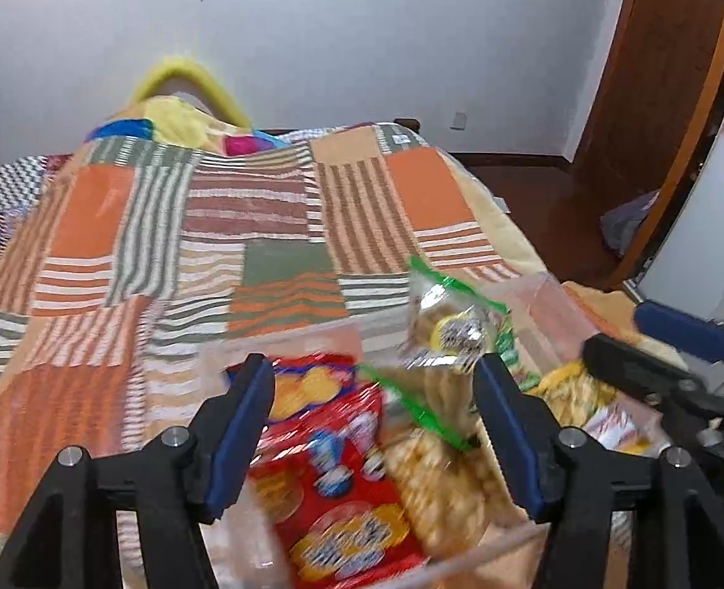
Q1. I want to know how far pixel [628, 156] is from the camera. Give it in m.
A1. 1.577 m.

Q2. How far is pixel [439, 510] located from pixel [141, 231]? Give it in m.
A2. 0.489 m.

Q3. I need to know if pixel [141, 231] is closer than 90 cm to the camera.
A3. Yes.

